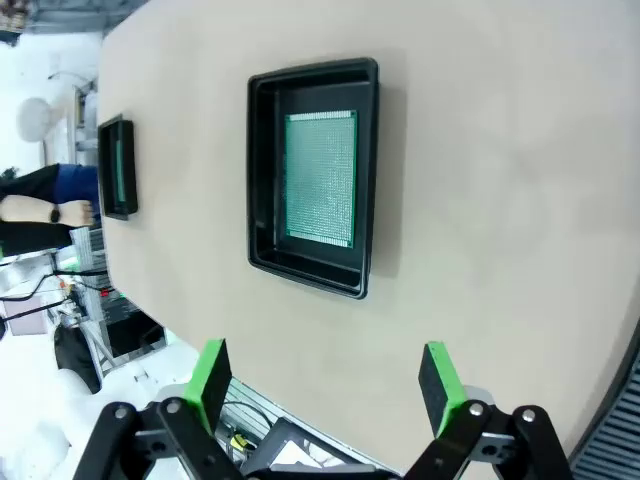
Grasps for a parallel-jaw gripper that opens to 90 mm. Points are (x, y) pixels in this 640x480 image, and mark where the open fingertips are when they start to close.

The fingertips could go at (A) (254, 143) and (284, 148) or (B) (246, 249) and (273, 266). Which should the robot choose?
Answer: A

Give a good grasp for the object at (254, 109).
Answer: [[357, 157], [409, 159]]

